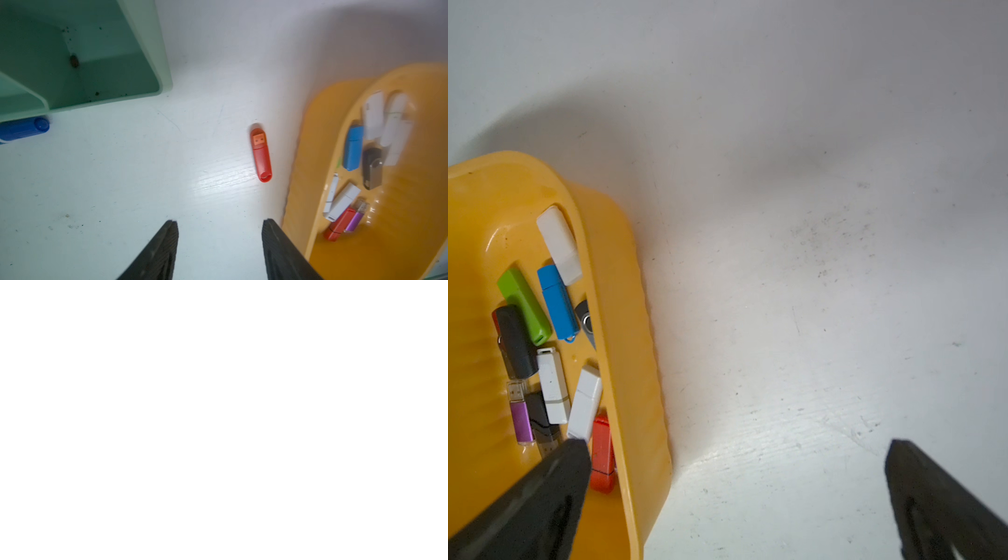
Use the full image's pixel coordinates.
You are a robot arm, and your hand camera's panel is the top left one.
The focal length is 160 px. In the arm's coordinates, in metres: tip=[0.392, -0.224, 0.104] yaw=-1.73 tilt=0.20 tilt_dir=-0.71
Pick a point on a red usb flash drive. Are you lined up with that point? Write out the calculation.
Red usb flash drive: pixel (261, 155)
Where the gripper would land: (213, 160)
Offset right in the image ≈ 0.055 m
Offset up in the image ≈ 0.007 m
Image right, in the arm's axes = (cos(yaw), sin(yaw)) = (cos(-1.73), sin(-1.73)) = (-0.159, -0.987)
Image up, in the arm's axes = (-sin(yaw), cos(yaw)) = (0.987, -0.159)
Move = offset right · image right + offset up · image up = 0.055 · (-0.159, -0.987) + 0.007 · (0.987, -0.159) = (-0.002, -0.055) m
New position = tip + move = (0.392, -0.224) + (-0.002, -0.055) = (0.390, -0.279) m
Distance to move = √((-0.002)² + (-0.055)²) = 0.055 m
Lined up (within 0.02 m)? 0.055 ≥ 0.02, so no
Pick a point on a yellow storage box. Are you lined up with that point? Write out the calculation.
Yellow storage box: pixel (315, 136)
Where the gripper would land: (213, 160)
Offset right in the image ≈ 0.096 m
Offset up in the image ≈ 0.035 m
Image right, in the arm's axes = (cos(yaw), sin(yaw)) = (cos(-1.73), sin(-1.73)) = (-0.159, -0.987)
Image up, in the arm's axes = (-sin(yaw), cos(yaw)) = (0.987, -0.159)
Move = offset right · image right + offset up · image up = 0.096 · (-0.159, -0.987) + 0.035 · (0.987, -0.159) = (0.019, -0.100) m
New position = tip + move = (0.392, -0.224) + (0.019, -0.100) = (0.411, -0.324) m
Distance to move = √(0.019² + (-0.100)²) = 0.102 m
Lined up (within 0.02 m)? 0.102 ≥ 0.02, so no
